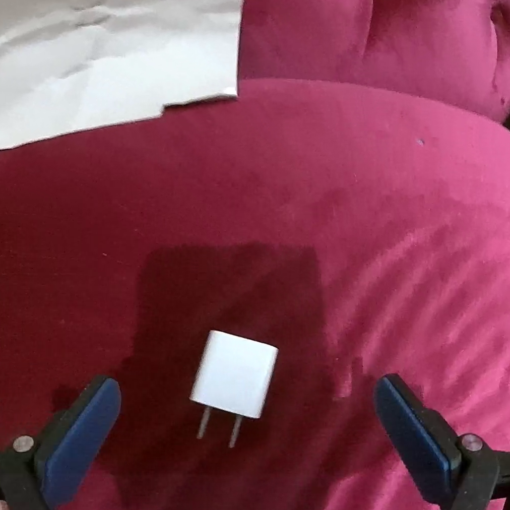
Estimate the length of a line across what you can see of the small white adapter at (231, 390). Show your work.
Physical size ≈ 2.7 cm
Endpoints: (195, 380), (264, 400)
Apparent size = √((264 - 195)² + (400 - 380)²) = 72 px
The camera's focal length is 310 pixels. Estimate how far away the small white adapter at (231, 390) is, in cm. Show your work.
Depth = focal length · physical size / apparent size = 310 · 2.7 / 72 = 11.6 cm
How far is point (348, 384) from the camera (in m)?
0.136
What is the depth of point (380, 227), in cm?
16.9
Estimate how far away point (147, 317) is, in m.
0.145
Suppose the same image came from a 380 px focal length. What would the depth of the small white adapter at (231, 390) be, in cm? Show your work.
Depth = focal length · physical size / apparent size = 380 · 2.7 / 72 = 14.2 cm
